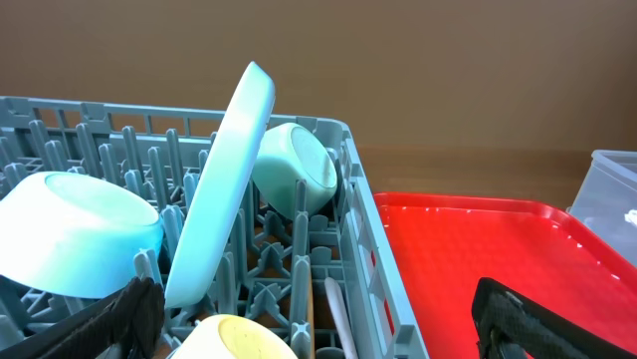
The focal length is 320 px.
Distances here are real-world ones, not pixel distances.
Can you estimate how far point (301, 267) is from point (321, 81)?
~426 millimetres
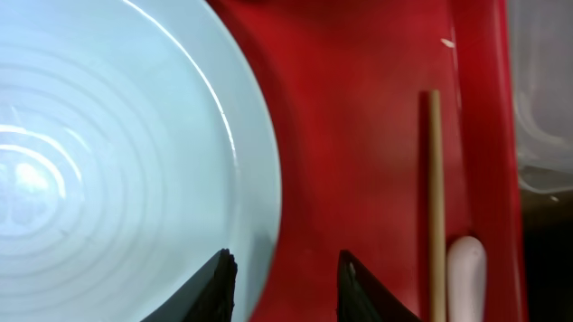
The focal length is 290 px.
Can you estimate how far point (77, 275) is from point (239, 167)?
~75 millimetres
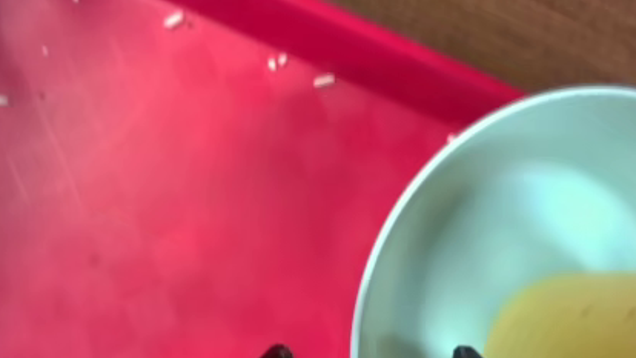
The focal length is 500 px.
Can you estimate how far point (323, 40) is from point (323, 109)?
~20 millimetres
